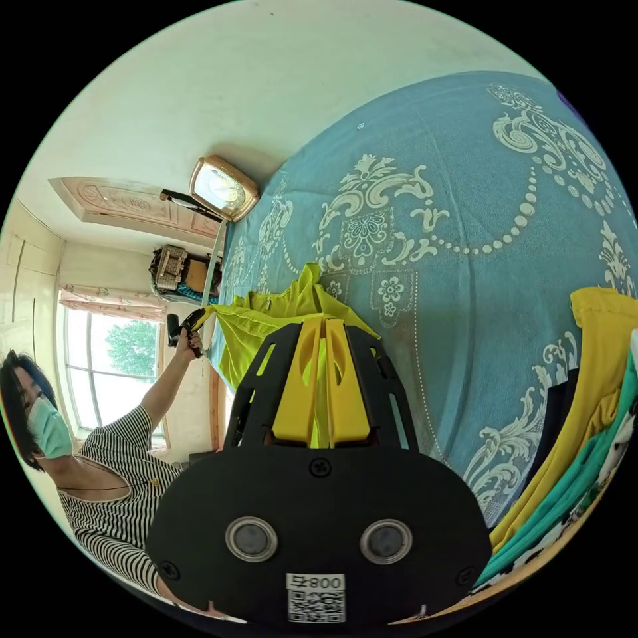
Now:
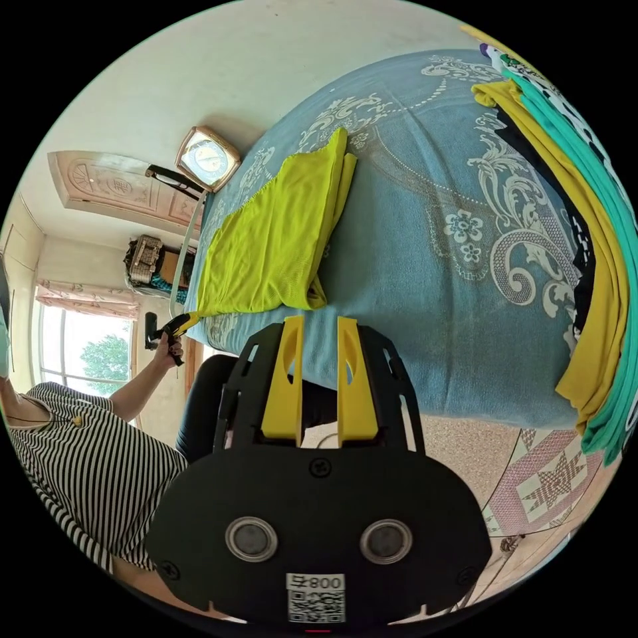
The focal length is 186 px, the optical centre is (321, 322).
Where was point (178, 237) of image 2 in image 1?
[203, 248]
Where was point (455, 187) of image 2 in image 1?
[449, 454]
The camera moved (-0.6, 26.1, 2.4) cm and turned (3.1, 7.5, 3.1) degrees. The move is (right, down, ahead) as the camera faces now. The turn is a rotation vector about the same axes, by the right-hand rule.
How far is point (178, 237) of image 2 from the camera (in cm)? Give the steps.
Same point in image 1: (203, 248)
Lens distortion: too large to triangulate
Estimated depth ≈ 146.9 cm
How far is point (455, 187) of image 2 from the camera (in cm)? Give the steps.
Same point in image 1: (449, 454)
Lens distortion: too large to triangulate
Estimated depth ≈ 11.9 cm
